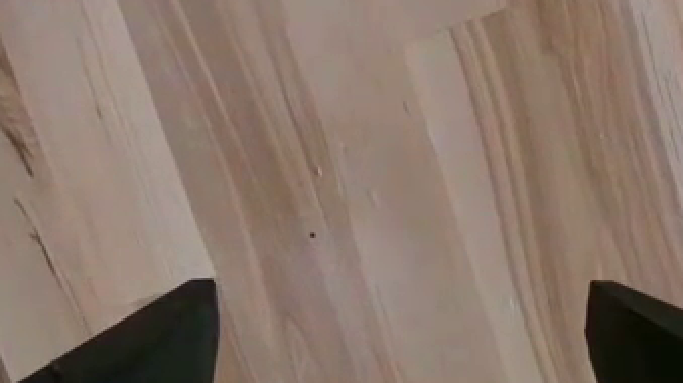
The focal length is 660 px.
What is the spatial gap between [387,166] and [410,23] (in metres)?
0.05

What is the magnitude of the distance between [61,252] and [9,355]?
4.5cm

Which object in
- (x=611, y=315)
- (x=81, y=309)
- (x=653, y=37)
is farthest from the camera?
(x=81, y=309)

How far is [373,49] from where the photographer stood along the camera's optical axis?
0.734 feet

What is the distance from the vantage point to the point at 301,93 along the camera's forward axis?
0.743 feet

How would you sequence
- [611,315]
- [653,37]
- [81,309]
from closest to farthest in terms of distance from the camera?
[611,315], [653,37], [81,309]

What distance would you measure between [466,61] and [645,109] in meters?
0.06

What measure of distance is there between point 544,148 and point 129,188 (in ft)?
0.48

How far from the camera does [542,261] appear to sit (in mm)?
229

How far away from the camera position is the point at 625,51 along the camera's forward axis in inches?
8.65

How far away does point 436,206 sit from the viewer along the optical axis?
228 mm

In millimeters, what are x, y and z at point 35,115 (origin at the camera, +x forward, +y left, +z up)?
(232, 108, 27)

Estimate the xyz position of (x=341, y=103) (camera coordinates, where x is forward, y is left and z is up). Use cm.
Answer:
(22.6, 0.0, 3.0)

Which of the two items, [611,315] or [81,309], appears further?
[81,309]

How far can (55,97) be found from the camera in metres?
0.23

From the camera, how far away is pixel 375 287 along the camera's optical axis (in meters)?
0.23

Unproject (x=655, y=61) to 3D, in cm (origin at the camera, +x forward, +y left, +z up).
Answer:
(21.9, -10.7, 4.4)

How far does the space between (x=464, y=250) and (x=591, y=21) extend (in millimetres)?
89

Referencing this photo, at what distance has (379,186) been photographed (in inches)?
9.00

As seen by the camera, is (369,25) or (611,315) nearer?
(611,315)

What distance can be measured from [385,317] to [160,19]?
0.13 m

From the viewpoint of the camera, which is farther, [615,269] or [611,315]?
[615,269]

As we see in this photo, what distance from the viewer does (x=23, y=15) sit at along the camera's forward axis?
8.98 inches
